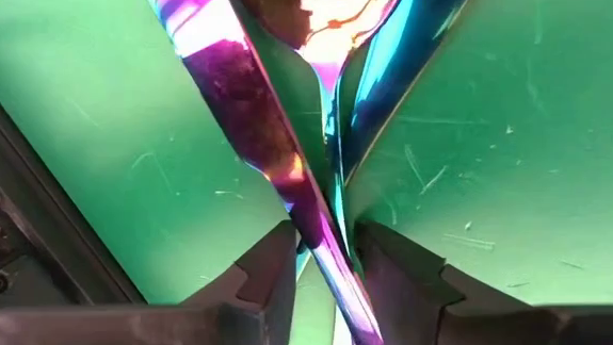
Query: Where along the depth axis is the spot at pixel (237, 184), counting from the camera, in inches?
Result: 4.6 inches
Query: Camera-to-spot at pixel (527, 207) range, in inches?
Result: 3.8 inches
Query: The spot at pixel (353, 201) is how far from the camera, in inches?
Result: 4.3 inches
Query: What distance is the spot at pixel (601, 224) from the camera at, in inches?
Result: 3.7 inches
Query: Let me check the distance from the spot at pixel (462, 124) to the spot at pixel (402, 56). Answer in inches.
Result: 0.9 inches
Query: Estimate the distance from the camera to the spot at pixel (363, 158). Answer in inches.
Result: 3.9 inches
